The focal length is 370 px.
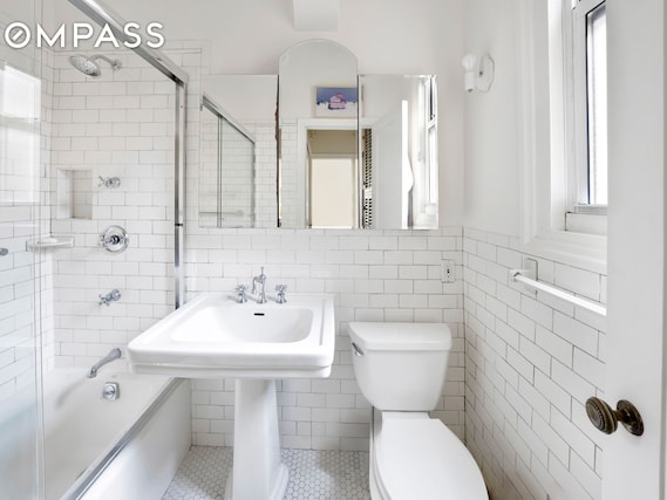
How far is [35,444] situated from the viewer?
1.14 meters

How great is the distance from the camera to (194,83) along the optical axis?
5.99ft

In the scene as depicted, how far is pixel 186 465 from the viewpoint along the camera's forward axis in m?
1.79

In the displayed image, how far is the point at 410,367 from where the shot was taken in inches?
61.3

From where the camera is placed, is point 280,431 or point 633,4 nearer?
point 633,4

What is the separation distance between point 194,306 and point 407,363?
0.97 metres

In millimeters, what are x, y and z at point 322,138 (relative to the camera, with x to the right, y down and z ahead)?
(-52, -534, 1776)

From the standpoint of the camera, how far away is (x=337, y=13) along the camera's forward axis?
5.58ft

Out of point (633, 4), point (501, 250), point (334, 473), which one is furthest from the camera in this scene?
point (334, 473)

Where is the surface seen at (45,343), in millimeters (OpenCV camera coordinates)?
(-1425, 463, 1805)

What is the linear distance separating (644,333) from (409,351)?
1.07 meters

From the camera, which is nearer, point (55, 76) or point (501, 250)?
point (501, 250)

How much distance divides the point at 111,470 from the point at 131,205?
1174mm

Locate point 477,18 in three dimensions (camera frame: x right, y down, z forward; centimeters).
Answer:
(62, -99, 160)

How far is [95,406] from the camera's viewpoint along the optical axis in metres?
1.73

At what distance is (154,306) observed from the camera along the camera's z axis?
1.87 meters

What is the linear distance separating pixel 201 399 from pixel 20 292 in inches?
40.7

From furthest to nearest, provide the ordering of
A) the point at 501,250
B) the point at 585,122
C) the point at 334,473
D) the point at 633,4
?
the point at 334,473 > the point at 501,250 > the point at 585,122 > the point at 633,4

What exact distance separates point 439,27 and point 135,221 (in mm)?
1775

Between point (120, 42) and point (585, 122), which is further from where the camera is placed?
point (120, 42)

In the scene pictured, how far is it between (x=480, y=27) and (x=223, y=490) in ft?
7.54

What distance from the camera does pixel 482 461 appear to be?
164cm

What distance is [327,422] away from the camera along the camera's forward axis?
1.90m
